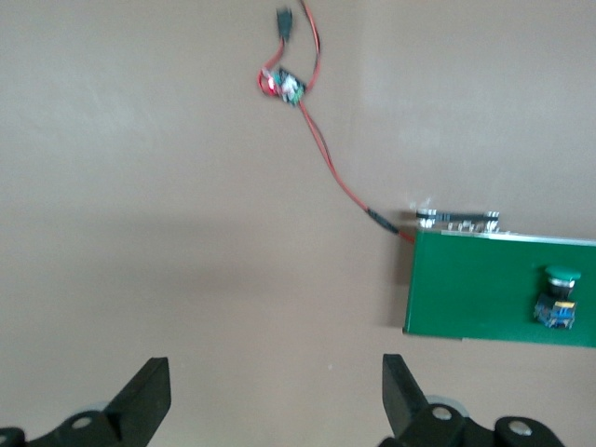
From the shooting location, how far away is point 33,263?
0.59m

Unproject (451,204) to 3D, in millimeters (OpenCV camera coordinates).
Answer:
(227, -35, 543)

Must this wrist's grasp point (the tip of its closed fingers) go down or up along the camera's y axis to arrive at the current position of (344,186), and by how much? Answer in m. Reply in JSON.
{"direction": "up", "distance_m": 0.124}

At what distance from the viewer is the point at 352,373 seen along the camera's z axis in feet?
1.96

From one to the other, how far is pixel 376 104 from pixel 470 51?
0.15 metres

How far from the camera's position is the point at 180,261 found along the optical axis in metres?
0.58

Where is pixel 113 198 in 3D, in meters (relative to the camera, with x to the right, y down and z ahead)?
(-0.296, -0.045, 0.566)

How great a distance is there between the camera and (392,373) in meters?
0.13

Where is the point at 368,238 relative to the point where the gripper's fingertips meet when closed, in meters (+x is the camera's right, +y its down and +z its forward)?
(0.114, -0.045, 0.394)

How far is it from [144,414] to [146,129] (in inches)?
19.84

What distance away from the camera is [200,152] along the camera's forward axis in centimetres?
54.8

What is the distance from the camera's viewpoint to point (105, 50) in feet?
1.73

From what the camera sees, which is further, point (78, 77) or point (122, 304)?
point (122, 304)

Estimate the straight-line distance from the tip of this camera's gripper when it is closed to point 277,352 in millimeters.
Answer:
457

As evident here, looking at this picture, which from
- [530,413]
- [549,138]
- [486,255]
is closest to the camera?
[486,255]

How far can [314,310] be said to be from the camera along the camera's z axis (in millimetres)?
582

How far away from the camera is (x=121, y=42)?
0.53 metres

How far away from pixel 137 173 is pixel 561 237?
2.155ft

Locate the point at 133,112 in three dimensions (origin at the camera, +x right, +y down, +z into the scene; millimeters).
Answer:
(-253, -174, 542)

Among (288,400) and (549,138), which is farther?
(288,400)

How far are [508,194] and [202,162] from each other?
46.4cm

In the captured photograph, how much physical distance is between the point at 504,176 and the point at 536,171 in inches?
1.86

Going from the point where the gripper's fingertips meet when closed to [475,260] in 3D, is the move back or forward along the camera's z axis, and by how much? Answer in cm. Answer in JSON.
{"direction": "forward", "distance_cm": 32.2}

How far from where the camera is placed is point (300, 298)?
580 millimetres

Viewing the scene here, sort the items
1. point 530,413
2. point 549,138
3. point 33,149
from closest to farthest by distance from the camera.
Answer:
point 549,138 < point 33,149 < point 530,413

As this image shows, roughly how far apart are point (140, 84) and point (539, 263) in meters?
0.62

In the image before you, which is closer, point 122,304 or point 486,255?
point 486,255
